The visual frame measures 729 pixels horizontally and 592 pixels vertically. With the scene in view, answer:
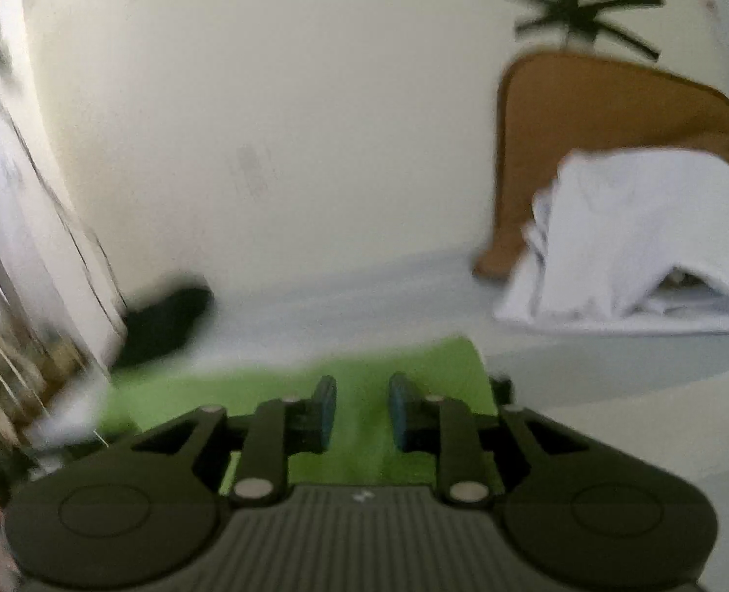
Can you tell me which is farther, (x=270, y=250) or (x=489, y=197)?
(x=270, y=250)

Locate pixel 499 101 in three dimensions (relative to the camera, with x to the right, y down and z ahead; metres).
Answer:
(0.144, -0.206, 0.323)

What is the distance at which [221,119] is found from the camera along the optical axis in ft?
1.54

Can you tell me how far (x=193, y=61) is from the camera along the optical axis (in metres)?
0.42

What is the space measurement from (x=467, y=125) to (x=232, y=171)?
1.156ft

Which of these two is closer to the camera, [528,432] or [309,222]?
[528,432]

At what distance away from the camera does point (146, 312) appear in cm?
49.8

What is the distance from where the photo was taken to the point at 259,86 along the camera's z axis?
424 millimetres

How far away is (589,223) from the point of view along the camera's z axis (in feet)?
0.70

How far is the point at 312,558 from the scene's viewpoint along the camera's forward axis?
0.133 ft

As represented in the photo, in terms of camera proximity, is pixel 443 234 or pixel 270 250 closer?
pixel 443 234

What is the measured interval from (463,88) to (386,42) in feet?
0.34

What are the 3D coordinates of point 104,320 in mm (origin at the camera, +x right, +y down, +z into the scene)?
(-570, 52, 641)

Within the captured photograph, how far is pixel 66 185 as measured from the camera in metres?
0.58

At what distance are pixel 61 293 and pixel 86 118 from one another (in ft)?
1.25

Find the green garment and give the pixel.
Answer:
[369,384]

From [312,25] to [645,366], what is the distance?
481mm

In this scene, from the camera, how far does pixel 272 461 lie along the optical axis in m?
0.07
